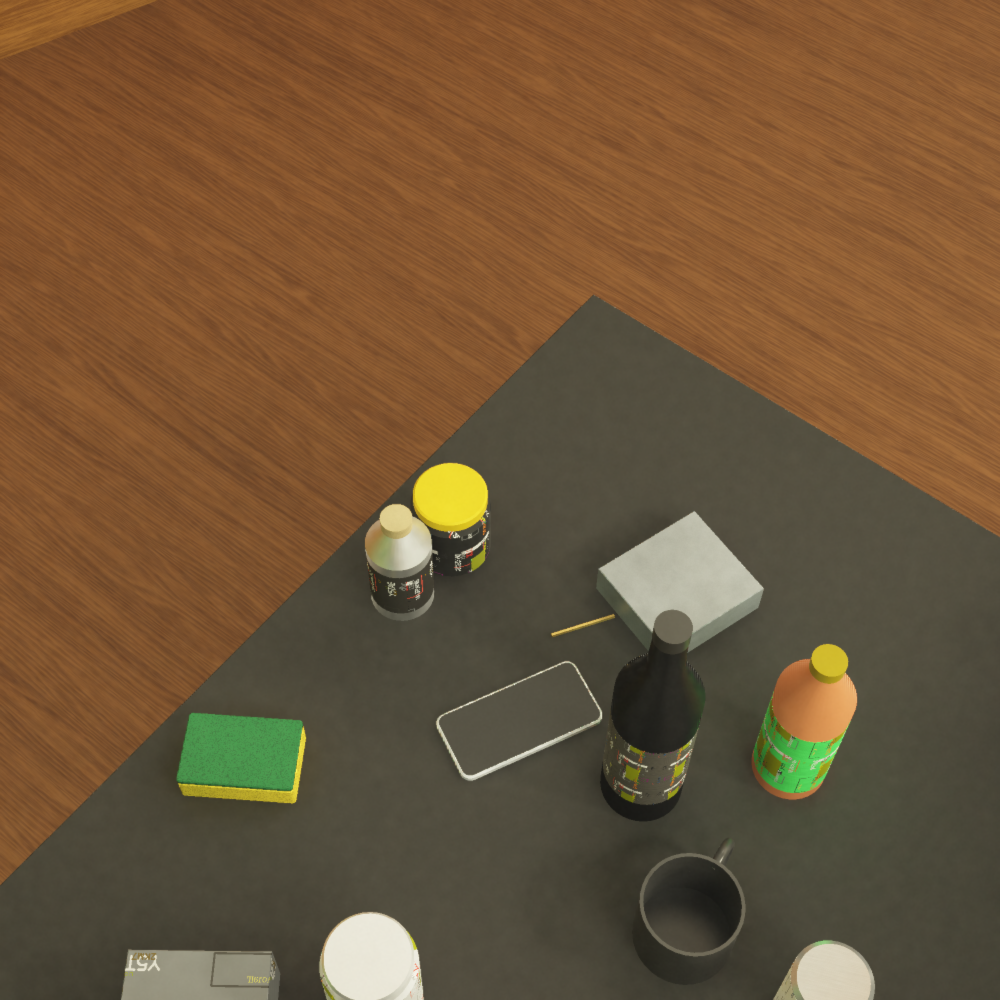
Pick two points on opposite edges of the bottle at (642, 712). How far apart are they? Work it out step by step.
Real size ≈ 7.2 cm
Edge pixels: (611, 704), (698, 726)
Size in pixels = √((698 − 611)² + (726 − 704)²) = 90 px
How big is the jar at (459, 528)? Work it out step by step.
Real size ≈ 11.3 cm
Edge pixels: (436, 465), (474, 568)
Size in pixels = √((474 − 436)² + (568 − 465)²) = 110 px
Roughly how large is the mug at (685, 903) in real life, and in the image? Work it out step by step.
Real size ≈ 11.0 cm
Edge pixels: (677, 854), (699, 982)
Size in pixels = √((699 − 677)² + (982 − 854)²) = 130 px
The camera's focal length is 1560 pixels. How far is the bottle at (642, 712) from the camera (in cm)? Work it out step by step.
Depth = focal length × real size ÷ size in pixels = 1560 × 7.2 ÷ 90 = 124.8 cm
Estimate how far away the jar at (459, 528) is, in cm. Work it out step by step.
Depth = focal length × real size ÷ size in pixels = 1560 × 11.3 ÷ 110 = 160.3 cm
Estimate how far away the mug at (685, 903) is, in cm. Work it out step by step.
Depth = focal length × real size ÷ size in pixels = 1560 × 11.0 ÷ 130 = 132.0 cm
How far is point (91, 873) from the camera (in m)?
1.399
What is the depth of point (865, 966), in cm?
123.6
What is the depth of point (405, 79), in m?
3.221
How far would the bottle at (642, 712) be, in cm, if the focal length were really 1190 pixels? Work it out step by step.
Depth = focal length × real size ÷ size in pixels = 1190 × 7.2 ÷ 90 = 95.2 cm
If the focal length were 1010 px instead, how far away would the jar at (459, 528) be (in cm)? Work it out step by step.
Depth = focal length × real size ÷ size in pixels = 1010 × 11.3 ÷ 110 = 103.8 cm
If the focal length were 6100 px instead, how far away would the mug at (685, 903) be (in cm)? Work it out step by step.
Depth = focal length × real size ÷ size in pixels = 6100 × 11.0 ÷ 130 = 516.2 cm
